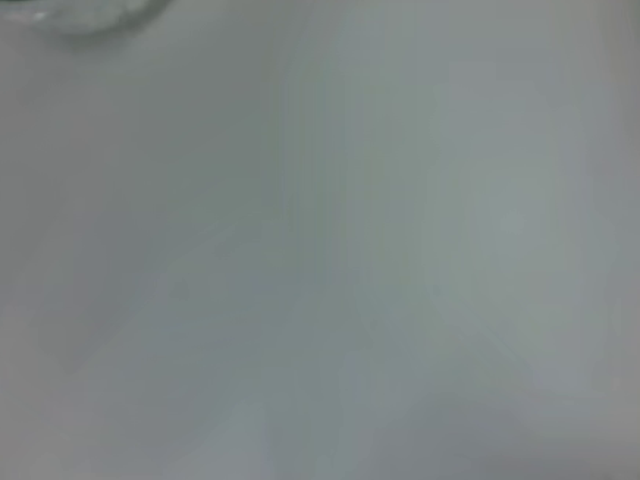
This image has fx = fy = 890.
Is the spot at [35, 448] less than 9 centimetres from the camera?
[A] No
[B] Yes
[A]
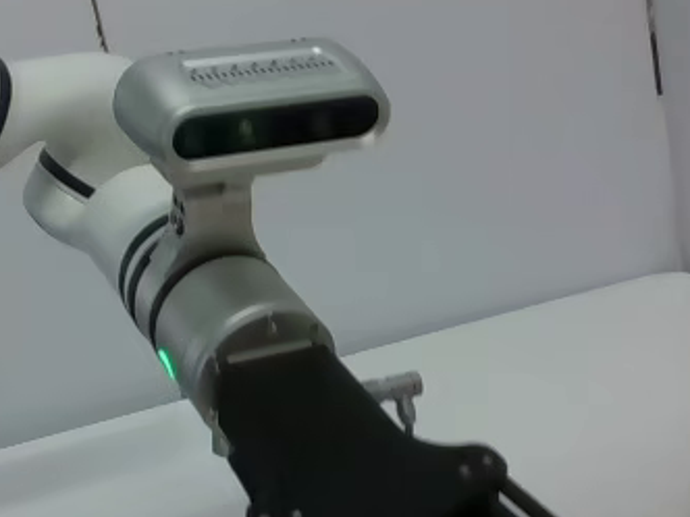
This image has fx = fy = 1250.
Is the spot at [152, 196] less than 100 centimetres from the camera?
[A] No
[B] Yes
[B]
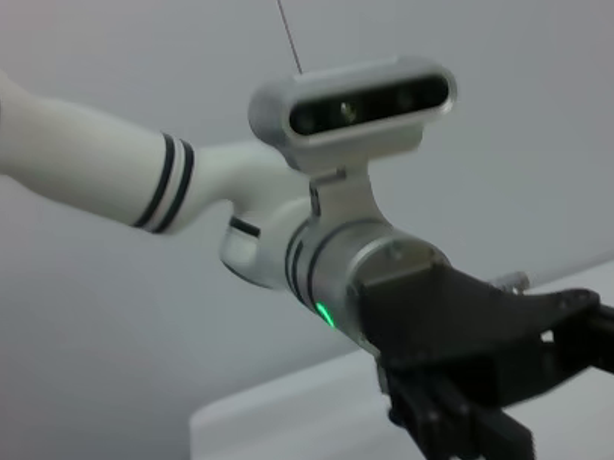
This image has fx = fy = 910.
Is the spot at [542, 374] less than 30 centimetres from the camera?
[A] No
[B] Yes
[A]
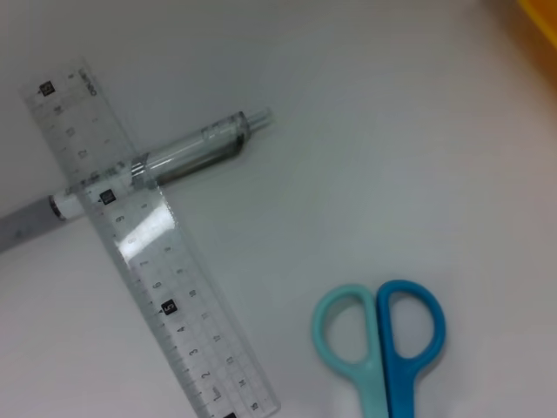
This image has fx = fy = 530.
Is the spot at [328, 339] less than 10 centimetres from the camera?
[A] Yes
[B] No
[B]
